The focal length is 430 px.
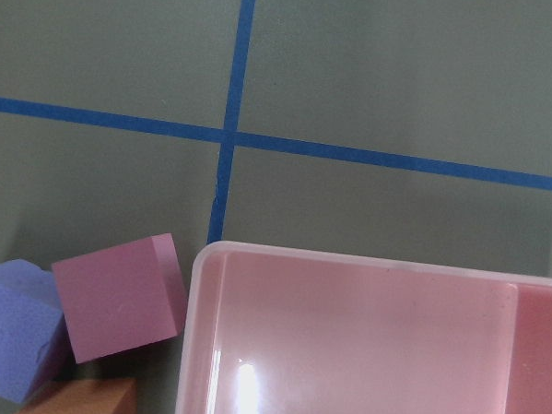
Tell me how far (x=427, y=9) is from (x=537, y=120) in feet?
0.390

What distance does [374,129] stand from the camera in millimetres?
316

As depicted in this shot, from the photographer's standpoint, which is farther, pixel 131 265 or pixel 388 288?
pixel 388 288

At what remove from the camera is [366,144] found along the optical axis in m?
0.316

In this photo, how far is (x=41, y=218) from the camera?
0.981ft

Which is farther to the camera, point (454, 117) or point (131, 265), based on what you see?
point (454, 117)

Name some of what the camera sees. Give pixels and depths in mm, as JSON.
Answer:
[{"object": "purple cube", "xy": [11, 329], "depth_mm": 242}]

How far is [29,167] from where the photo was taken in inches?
11.76

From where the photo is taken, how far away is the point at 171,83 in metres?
0.306

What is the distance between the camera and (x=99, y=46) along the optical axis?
30.3cm

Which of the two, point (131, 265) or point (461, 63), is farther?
point (461, 63)

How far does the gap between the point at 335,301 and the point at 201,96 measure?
0.584 ft

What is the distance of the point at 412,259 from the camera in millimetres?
317

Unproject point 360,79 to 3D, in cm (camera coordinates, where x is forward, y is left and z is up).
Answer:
(31.6, -6.3, 9.4)

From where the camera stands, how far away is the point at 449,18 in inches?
12.64

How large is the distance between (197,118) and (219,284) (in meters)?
0.121

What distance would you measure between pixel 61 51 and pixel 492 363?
0.389m

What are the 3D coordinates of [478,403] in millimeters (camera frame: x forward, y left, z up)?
(317, -151, -146)
